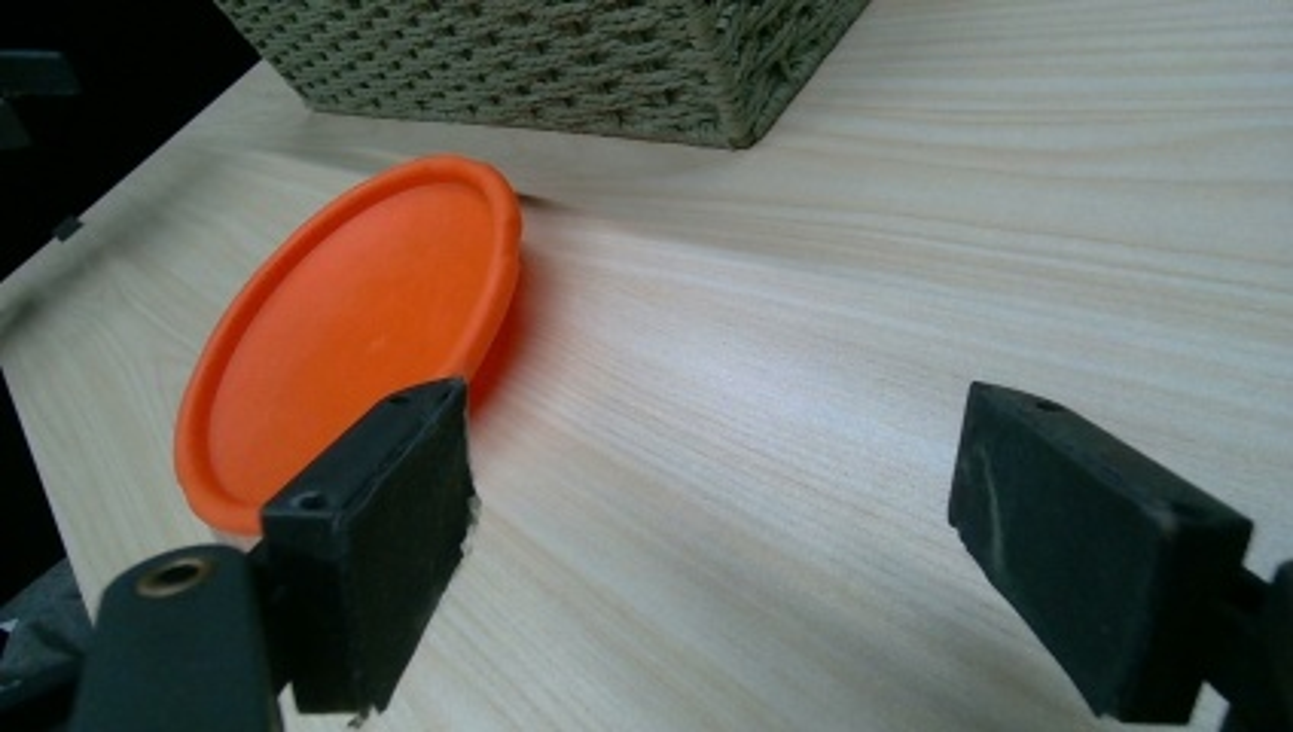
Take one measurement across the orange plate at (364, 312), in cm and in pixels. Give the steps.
Actual span ≈ 14.7 cm
Opposite edges: (178, 453), (517, 202)
Span in pixels = √((517 − 178)² + (453 − 202)²) = 422 px
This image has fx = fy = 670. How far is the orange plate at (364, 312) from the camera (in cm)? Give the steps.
Depth = focal length × actual span / span in pixels = 670 × 14.7 / 422 = 23.3 cm
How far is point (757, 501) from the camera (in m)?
0.15
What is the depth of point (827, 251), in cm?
17.9
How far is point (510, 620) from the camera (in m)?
0.16
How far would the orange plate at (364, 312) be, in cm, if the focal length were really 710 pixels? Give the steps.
Depth = focal length × actual span / span in pixels = 710 × 14.7 / 422 = 24.7 cm
